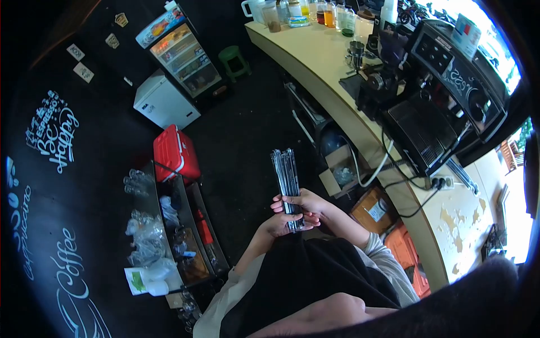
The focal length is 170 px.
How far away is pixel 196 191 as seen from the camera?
1.708 m

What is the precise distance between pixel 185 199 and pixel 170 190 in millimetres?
184

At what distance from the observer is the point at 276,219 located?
1.482 ft

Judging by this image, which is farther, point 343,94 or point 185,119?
point 185,119

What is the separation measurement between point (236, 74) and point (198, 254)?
2261 mm

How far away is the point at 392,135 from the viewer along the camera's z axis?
1.684 feet

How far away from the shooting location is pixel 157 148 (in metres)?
1.600

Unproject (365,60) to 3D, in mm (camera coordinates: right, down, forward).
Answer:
(503, -624, 697)

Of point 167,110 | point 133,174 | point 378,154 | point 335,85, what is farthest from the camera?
point 167,110

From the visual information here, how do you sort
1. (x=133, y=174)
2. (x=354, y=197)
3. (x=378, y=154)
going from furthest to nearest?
(x=354, y=197) > (x=133, y=174) > (x=378, y=154)

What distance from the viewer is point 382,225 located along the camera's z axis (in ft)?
3.244

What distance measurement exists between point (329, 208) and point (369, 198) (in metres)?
0.830

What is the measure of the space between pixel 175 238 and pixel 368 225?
143.6 cm

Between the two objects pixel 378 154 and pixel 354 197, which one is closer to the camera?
pixel 378 154

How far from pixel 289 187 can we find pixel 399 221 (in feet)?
3.228

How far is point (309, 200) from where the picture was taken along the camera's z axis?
426 mm

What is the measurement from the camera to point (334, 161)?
1.149 metres

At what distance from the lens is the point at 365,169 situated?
1.051 metres

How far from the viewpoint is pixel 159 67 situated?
54.30 inches

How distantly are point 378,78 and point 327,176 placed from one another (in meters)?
0.804

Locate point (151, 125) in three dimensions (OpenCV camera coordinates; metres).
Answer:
(-1.920, -0.763, 2.150)

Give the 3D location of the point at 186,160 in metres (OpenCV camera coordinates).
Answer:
(-0.874, -0.142, 1.584)

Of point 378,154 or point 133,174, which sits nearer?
point 378,154
